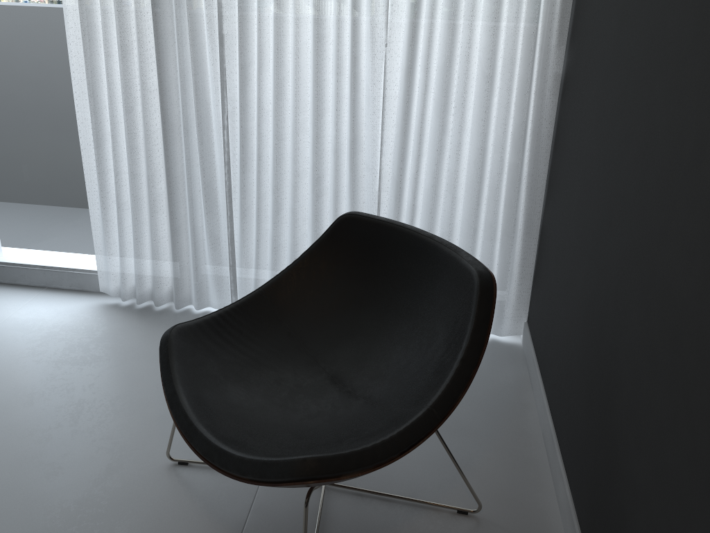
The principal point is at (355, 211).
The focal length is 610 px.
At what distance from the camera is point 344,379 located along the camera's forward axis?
1746mm

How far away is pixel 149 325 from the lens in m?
2.55

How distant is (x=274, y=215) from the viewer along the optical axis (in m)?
2.45

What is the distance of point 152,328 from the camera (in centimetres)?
254

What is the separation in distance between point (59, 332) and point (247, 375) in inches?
46.0

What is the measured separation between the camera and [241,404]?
1.63 meters

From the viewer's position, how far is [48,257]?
9.33 ft

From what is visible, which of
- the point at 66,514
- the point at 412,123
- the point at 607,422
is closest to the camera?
the point at 607,422

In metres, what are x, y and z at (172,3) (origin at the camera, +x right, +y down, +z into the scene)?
(-0.68, -0.77, 2.28)

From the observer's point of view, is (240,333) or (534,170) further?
(534,170)

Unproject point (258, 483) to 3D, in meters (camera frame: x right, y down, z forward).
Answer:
(-0.20, 0.57, 1.28)

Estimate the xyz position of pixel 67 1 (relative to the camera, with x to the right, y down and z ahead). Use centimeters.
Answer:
(-107, -78, 228)

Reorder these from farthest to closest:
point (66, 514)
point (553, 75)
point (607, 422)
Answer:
point (553, 75) > point (66, 514) > point (607, 422)

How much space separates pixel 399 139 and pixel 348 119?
21 centimetres

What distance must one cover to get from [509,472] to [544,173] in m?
1.05

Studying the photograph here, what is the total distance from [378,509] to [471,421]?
0.50m

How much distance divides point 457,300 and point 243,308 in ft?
2.15

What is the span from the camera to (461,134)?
2254 mm

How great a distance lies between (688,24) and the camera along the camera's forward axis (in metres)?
1.11

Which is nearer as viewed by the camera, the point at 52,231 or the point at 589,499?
the point at 589,499

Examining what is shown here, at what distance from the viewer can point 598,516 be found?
55.3 inches

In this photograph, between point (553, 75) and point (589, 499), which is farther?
point (553, 75)

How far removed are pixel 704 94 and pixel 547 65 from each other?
116cm
